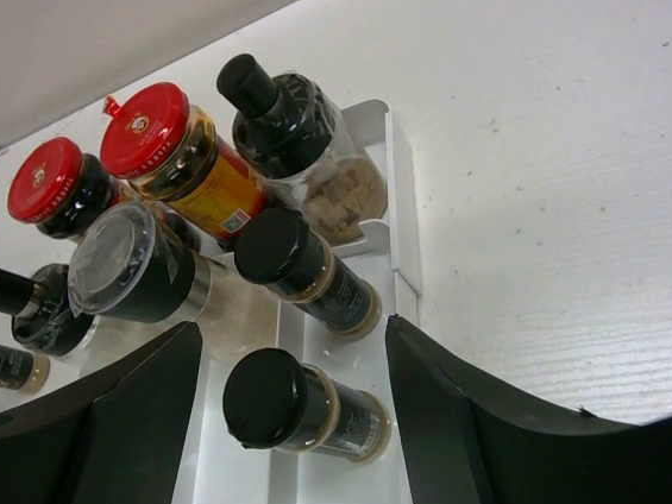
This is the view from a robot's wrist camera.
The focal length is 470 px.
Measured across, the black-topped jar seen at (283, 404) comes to 3.7cm.
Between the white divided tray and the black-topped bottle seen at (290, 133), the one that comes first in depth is the black-topped bottle.
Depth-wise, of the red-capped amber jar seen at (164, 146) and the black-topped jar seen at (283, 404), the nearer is the black-topped jar.
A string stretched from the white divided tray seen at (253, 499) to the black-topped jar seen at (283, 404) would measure 14.1cm.
